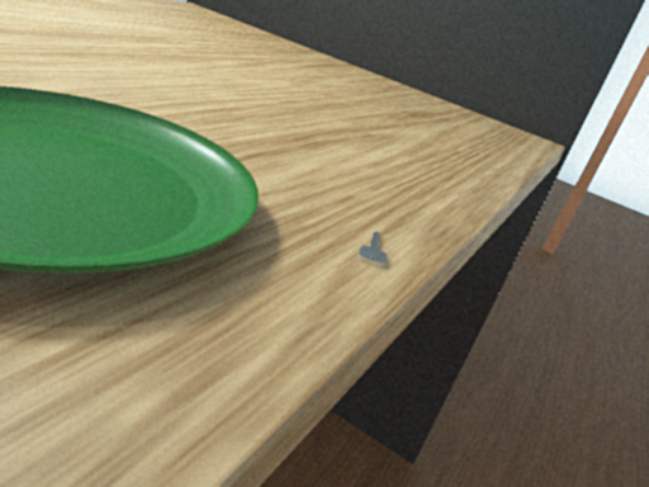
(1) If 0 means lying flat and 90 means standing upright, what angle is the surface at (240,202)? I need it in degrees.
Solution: 29 deg
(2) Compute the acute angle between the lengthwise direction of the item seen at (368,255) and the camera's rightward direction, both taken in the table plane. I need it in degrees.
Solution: 79 deg
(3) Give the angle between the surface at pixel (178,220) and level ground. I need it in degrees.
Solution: 0 deg
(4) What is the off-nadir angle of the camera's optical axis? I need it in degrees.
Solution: 64 deg
